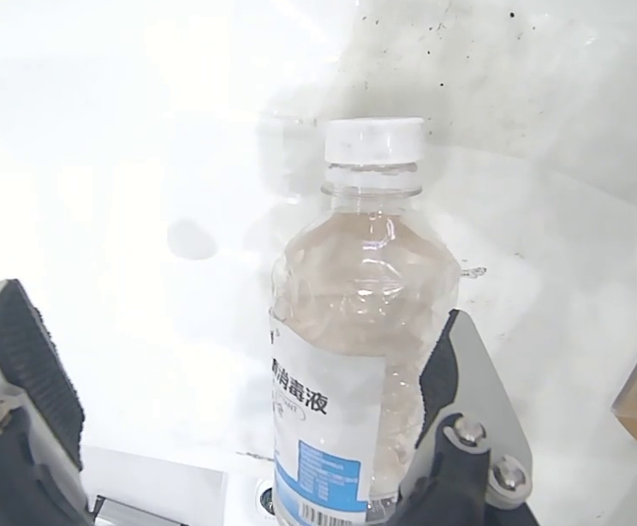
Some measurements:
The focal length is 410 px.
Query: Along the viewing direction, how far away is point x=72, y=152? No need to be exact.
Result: 16 cm or so.
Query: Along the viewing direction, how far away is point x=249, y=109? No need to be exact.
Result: 16 cm or so.
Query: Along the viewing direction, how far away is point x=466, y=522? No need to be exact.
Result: 7 cm or so.
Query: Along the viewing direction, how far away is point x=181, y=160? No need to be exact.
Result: 16 cm or so.
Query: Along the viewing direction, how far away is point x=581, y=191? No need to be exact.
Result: 18 cm or so.
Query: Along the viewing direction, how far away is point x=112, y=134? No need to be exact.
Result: 16 cm or so.
